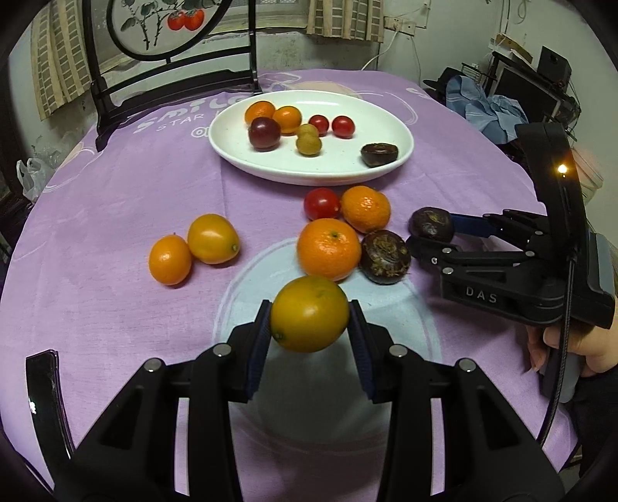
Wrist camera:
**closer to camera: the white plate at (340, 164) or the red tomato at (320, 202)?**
the red tomato

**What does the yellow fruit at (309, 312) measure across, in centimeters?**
3.6 centimeters

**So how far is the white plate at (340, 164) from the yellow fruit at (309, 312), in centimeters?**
19.4 centimeters

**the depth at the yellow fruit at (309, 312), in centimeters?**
9.8 centimeters

